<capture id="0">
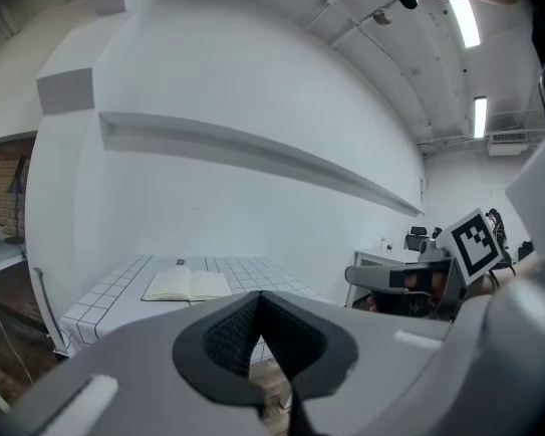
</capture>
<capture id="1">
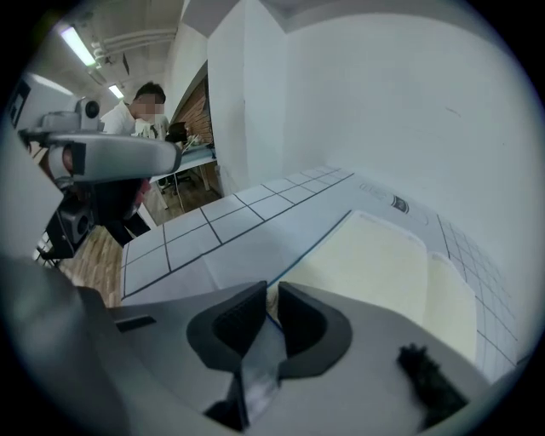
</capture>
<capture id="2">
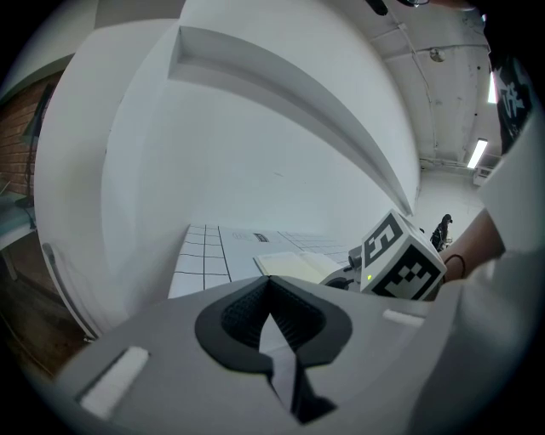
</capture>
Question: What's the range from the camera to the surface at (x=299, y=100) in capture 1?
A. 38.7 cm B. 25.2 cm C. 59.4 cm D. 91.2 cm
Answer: A

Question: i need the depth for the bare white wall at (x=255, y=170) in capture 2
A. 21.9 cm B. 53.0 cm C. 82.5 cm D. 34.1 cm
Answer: B

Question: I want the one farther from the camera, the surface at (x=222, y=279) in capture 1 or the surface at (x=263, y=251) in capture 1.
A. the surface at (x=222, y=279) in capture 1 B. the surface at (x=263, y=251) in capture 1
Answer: B

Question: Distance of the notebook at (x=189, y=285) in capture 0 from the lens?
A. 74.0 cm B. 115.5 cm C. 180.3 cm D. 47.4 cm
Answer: D

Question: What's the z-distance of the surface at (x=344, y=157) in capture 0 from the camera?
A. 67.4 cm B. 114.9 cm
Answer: B

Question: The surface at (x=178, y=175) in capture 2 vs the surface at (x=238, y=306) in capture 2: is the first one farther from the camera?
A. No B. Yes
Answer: B

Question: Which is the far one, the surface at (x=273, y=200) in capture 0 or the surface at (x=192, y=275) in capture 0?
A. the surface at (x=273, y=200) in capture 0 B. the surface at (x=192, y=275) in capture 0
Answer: A

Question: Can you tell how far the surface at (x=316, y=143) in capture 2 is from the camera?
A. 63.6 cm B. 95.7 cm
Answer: A

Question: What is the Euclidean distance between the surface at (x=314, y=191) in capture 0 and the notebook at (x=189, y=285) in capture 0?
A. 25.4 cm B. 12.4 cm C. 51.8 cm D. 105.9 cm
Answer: D

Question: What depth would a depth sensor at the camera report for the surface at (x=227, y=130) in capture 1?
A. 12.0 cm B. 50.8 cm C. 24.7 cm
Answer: B

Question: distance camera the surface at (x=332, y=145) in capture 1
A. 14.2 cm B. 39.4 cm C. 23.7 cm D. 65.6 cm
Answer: B

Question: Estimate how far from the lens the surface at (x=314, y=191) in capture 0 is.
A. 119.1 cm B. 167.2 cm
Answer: A

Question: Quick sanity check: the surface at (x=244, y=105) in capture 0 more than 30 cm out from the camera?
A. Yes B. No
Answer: A

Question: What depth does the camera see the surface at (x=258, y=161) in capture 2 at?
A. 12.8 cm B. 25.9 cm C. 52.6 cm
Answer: C

